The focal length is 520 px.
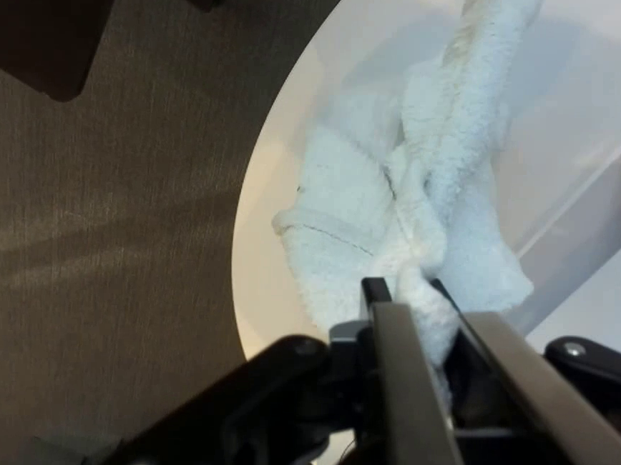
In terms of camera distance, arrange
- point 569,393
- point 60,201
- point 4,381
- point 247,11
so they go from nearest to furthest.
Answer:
1. point 569,393
2. point 247,11
3. point 60,201
4. point 4,381

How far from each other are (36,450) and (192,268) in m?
1.04

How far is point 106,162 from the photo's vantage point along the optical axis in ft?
4.12

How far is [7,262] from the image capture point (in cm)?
142.5

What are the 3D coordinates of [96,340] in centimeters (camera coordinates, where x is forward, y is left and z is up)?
(154.8, 63.3, -32.1)

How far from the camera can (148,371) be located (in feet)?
5.24

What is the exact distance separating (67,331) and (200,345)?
1.303 ft

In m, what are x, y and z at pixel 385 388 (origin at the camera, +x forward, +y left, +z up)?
(0.096, -0.014, -0.029)

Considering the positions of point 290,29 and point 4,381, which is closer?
point 290,29

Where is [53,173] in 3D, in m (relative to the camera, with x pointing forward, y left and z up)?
(1.280, 0.628, 0.143)

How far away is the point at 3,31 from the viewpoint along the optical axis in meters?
0.52

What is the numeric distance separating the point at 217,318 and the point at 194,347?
0.14 m

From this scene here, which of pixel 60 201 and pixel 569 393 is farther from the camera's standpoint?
pixel 60 201

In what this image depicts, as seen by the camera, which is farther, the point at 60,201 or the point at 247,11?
the point at 60,201

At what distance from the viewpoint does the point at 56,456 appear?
1811 mm

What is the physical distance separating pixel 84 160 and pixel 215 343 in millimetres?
626

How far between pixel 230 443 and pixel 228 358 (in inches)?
60.19

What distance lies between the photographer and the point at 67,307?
1491 millimetres

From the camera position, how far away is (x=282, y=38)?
3.505 feet

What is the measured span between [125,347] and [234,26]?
0.99 metres

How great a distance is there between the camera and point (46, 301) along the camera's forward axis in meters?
1.49

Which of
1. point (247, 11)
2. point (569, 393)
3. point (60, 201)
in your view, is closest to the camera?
point (569, 393)

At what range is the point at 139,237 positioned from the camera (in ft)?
4.44
